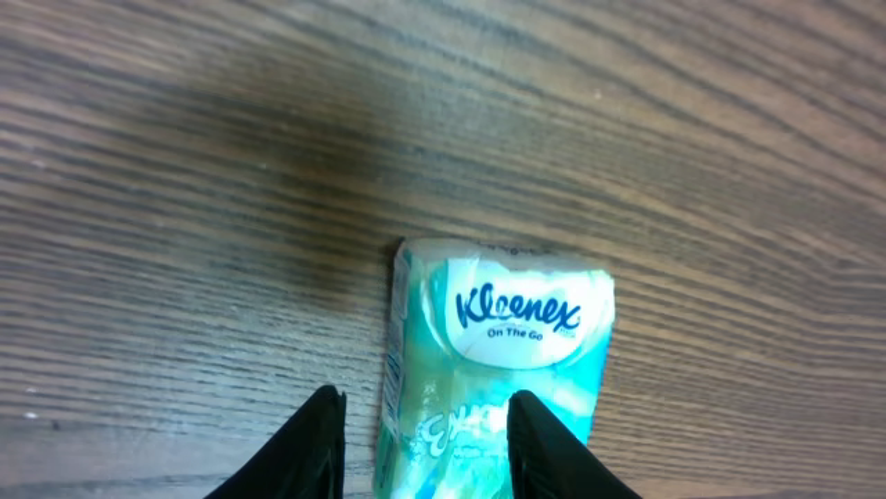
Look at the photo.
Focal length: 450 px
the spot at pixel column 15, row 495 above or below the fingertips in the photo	below
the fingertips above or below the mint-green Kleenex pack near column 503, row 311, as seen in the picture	below
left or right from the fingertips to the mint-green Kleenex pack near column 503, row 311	right
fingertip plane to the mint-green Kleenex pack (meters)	0.014
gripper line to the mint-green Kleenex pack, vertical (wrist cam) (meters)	up: 0.017
